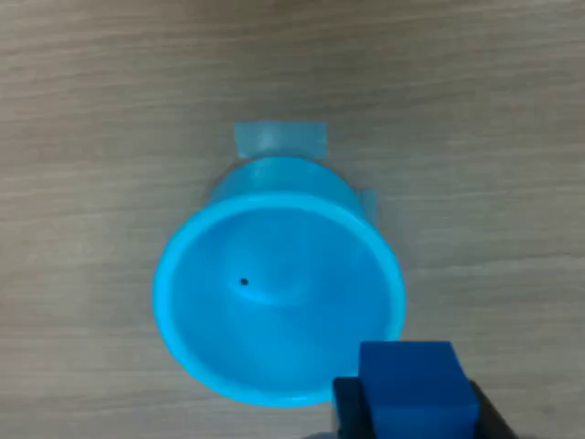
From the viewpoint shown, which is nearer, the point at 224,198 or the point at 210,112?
the point at 224,198

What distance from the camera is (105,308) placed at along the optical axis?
0.311 metres

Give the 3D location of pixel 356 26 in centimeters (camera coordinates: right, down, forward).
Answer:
(2.9, -8.6, 24.9)

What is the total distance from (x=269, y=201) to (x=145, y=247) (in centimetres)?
11.6

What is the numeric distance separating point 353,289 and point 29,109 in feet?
0.577

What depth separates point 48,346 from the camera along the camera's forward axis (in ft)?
1.056

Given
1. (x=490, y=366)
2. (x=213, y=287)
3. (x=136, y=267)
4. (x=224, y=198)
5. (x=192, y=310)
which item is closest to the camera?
(x=224, y=198)

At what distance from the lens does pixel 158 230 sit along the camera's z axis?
11.46 inches

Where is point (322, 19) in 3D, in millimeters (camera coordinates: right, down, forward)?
(14, -89, 248)

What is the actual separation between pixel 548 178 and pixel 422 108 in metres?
0.073

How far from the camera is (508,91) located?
25.9 cm

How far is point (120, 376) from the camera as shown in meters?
0.330

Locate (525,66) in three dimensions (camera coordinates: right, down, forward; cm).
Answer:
(10.5, -7.0, 25.4)

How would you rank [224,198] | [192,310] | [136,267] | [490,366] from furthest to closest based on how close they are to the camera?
1. [490,366]
2. [136,267]
3. [192,310]
4. [224,198]

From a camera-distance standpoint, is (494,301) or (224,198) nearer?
(224,198)

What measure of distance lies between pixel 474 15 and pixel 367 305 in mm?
135

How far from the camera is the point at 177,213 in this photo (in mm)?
287

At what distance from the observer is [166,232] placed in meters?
0.292

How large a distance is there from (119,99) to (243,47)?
6.4cm

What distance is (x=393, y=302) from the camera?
218mm

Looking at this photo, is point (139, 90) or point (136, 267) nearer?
point (139, 90)

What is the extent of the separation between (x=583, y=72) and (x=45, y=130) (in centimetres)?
25.2

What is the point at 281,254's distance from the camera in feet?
0.949
